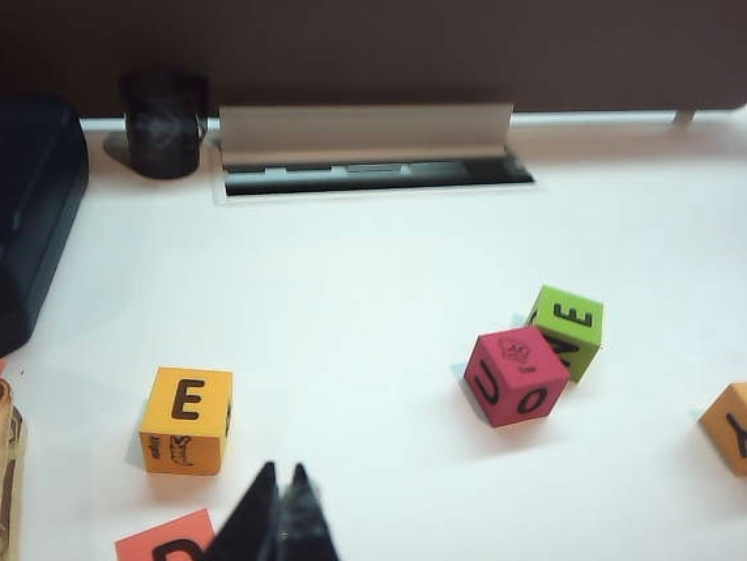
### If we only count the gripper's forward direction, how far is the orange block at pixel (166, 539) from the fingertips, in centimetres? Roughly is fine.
14 centimetres.

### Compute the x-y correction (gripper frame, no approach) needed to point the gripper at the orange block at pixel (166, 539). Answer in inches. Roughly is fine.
Left: 3 inches, then down: 8 inches.

